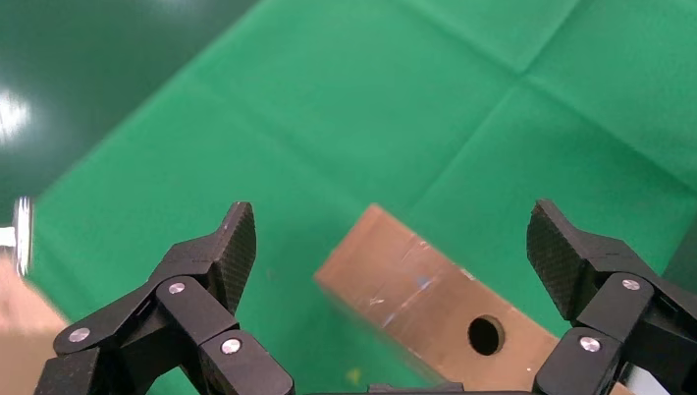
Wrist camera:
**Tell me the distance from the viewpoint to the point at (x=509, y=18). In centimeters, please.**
55.2 centimeters

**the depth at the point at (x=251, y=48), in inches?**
20.7 inches

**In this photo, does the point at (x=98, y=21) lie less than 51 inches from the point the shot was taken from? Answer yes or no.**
yes

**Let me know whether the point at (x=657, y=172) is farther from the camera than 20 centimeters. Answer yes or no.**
yes

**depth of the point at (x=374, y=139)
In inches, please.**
19.8 inches

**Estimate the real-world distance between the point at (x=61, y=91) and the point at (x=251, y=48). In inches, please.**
8.8 inches

